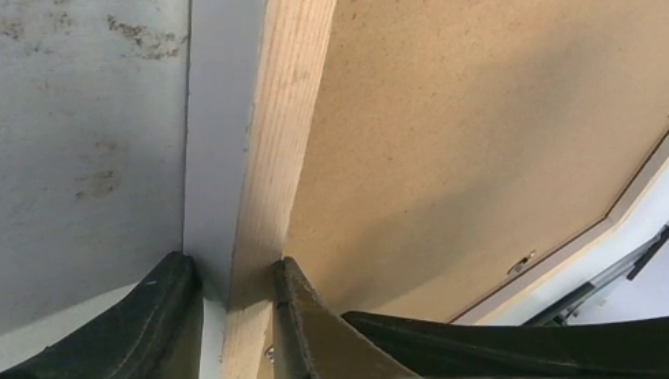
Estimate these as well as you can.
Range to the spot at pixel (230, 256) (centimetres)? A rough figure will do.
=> 13
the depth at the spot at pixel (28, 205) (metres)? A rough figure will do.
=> 0.10
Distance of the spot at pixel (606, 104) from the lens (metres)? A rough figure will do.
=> 0.28
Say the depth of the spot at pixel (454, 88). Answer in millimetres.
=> 178
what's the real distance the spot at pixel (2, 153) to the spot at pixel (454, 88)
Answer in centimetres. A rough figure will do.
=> 13
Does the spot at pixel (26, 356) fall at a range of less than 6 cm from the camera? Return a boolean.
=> False
